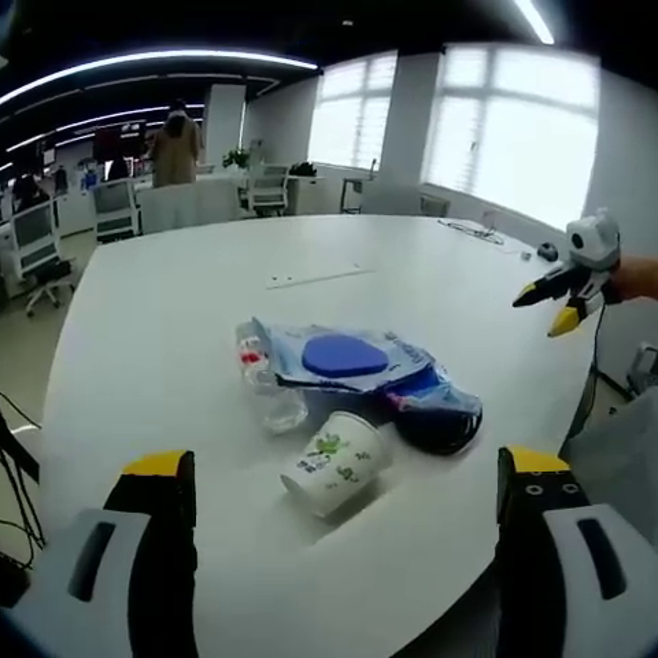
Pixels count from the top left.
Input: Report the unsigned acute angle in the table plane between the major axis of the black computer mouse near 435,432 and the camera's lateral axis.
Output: 11°.
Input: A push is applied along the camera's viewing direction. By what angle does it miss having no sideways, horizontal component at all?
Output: 57°.
